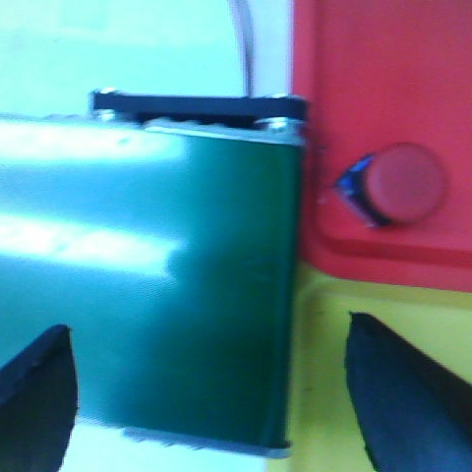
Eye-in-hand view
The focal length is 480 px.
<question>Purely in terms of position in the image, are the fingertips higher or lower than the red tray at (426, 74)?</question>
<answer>lower</answer>
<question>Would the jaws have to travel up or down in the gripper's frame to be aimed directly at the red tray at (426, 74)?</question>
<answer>up</answer>
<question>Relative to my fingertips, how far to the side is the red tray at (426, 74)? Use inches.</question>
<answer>5.4 inches right</answer>
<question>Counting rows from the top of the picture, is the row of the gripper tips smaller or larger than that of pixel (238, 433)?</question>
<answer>smaller</answer>
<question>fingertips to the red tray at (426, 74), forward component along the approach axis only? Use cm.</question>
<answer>about 23.0 centimetres</answer>
